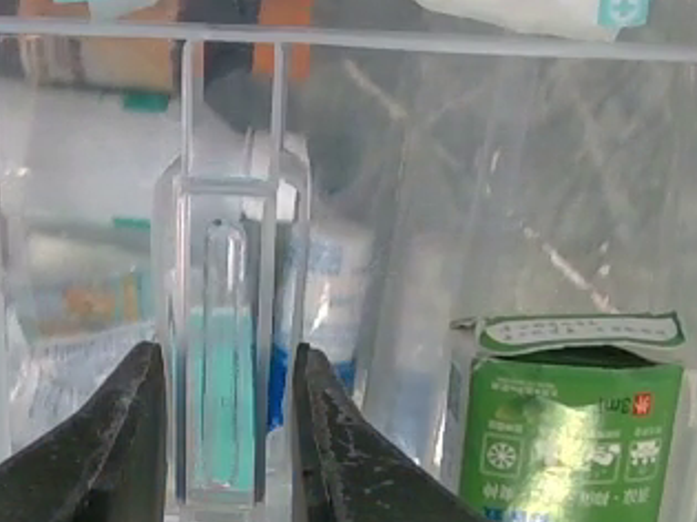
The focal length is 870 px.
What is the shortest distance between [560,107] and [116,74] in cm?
15.3

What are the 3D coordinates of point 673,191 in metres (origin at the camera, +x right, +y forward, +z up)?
(0.115, 0.319, 0.025)

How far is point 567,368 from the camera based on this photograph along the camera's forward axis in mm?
133

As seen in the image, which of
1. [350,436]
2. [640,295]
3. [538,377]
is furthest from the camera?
[640,295]

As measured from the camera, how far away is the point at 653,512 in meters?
0.14

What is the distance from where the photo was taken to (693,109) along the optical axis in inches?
12.22

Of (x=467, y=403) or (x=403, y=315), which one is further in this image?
(x=403, y=315)

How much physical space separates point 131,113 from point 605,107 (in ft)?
0.54

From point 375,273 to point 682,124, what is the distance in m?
0.12

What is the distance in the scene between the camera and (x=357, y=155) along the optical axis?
1.025 ft

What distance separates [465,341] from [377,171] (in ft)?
0.60

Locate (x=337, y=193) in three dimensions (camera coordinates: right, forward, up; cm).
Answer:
(-0.5, 31.5, 2.4)

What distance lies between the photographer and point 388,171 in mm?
314

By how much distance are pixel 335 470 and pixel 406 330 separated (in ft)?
0.79

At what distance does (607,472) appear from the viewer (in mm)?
137

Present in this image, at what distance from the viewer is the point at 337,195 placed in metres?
0.32

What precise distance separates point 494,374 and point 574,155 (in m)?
0.20

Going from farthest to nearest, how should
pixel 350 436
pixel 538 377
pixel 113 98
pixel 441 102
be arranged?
pixel 441 102
pixel 113 98
pixel 538 377
pixel 350 436

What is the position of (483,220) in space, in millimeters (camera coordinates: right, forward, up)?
(48, 320, 15)

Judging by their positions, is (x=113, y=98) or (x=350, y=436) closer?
(x=350, y=436)

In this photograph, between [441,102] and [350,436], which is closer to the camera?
[350,436]

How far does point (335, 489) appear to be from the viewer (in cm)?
8.7

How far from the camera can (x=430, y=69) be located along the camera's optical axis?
304 mm
